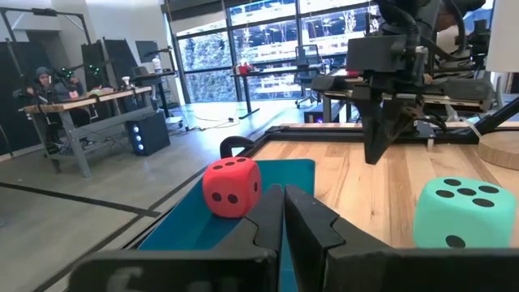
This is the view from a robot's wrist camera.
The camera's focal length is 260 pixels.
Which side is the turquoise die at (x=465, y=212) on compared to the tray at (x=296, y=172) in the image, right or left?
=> right
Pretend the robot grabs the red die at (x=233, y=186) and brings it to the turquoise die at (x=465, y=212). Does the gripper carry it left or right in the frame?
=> right
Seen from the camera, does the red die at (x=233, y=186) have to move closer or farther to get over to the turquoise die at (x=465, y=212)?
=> closer
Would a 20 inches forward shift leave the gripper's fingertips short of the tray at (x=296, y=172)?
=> No
